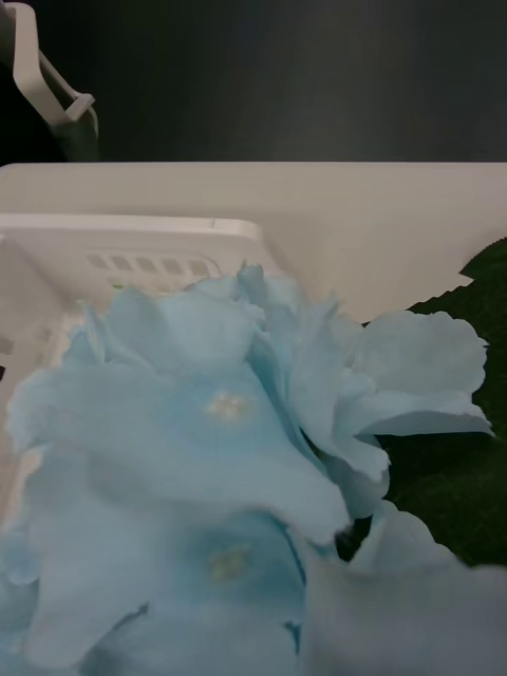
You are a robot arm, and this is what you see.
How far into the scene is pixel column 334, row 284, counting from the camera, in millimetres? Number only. 415
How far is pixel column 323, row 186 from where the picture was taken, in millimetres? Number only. 455
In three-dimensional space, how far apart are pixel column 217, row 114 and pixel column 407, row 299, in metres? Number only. 1.339
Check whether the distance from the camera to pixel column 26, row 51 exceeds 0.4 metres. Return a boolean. true
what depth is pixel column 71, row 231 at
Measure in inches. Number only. 13.7
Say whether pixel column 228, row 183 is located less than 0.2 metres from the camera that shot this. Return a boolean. false
